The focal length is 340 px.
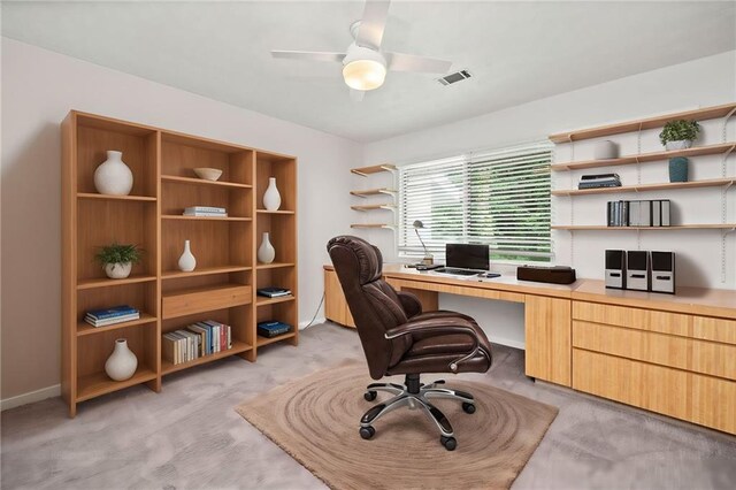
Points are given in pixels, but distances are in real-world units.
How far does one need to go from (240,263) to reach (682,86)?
13.1ft

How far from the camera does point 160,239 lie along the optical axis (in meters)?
2.55

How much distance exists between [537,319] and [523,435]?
931mm

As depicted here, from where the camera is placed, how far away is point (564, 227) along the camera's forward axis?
2957 millimetres

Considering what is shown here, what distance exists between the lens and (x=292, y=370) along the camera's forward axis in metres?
2.91

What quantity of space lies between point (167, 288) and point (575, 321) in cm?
332

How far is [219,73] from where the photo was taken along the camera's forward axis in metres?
2.73

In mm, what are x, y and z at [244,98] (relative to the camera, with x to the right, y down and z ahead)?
(-1200, -1423, 3254)

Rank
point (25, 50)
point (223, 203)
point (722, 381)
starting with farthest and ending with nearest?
point (223, 203)
point (25, 50)
point (722, 381)

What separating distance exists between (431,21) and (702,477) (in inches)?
111

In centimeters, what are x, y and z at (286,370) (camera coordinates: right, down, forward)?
(-70, 109, 291)

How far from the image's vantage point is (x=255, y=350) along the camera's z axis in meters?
3.15

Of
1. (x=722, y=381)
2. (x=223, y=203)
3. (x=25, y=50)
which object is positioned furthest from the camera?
(x=223, y=203)

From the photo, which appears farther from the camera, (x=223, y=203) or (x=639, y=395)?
(x=223, y=203)

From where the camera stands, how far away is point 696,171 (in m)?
2.54

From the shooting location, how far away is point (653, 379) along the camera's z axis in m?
2.13

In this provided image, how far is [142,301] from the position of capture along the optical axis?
111 inches

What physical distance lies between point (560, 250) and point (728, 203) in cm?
114

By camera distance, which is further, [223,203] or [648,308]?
[223,203]

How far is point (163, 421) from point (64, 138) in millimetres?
2057

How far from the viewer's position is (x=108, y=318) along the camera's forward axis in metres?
2.36

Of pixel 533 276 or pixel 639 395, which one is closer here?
pixel 639 395

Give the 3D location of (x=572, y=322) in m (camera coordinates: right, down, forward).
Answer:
(1.49, 0.57, 2.45)
